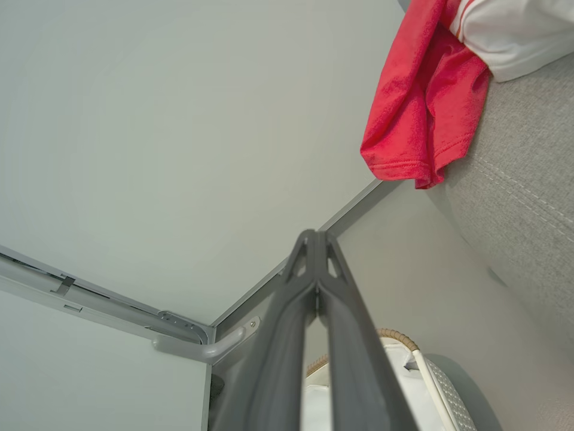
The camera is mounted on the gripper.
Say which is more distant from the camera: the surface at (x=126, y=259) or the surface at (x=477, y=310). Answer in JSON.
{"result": "surface at (x=126, y=259)"}
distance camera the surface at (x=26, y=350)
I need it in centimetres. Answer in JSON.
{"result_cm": 57.6}
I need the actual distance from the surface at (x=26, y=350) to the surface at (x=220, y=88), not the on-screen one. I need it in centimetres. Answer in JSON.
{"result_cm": 63.1}
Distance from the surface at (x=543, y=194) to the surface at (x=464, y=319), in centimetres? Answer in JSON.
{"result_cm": 37.2}
